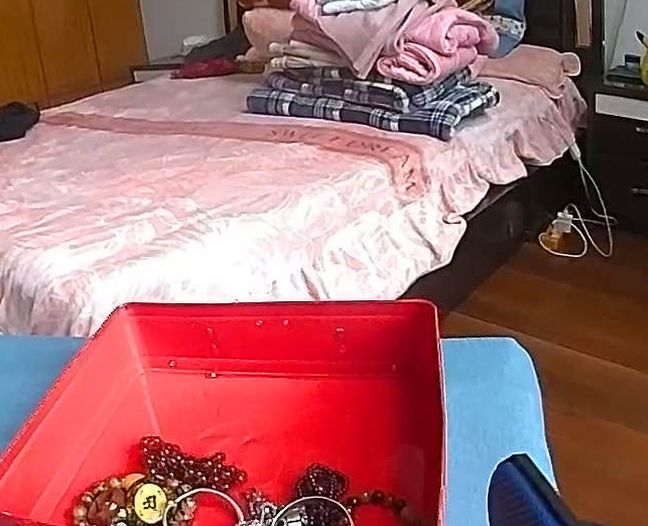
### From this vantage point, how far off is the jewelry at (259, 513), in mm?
Approx. 340mm

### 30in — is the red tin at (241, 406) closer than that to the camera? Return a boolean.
True

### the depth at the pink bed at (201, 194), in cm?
Approx. 104.4cm

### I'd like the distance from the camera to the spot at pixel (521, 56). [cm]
Approx. 197.0cm

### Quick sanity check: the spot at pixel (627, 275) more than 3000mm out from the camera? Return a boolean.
False

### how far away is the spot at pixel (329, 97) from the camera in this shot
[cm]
Approx. 146.4cm

